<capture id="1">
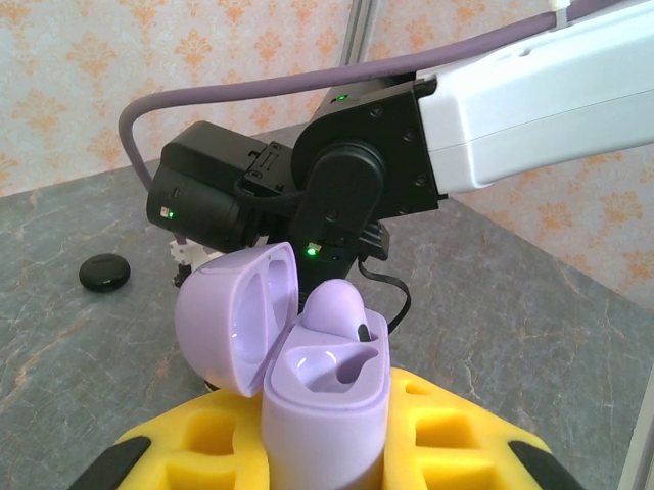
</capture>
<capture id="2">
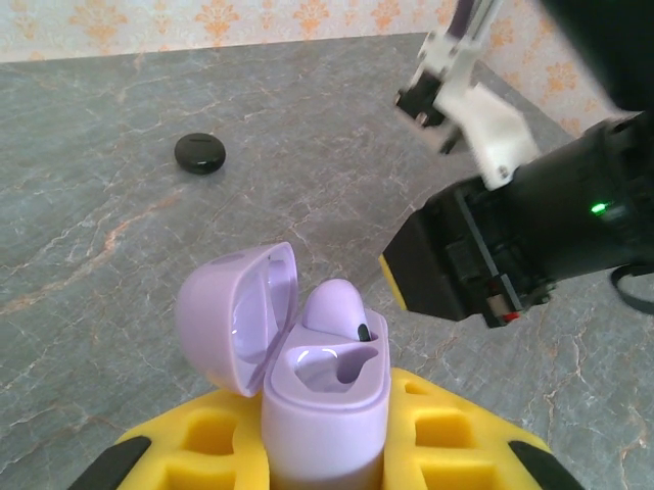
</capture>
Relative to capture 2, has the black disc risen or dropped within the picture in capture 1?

Dropped.

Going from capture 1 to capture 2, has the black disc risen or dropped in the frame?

Risen.

